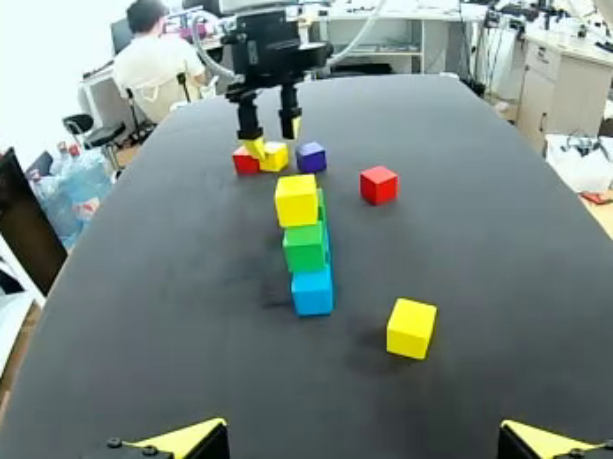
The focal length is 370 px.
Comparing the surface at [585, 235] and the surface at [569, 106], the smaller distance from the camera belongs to the surface at [585, 235].
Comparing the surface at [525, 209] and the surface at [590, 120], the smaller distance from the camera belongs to the surface at [525, 209].
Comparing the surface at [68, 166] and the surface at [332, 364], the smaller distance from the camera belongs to the surface at [332, 364].
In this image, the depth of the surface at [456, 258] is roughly 13 inches.
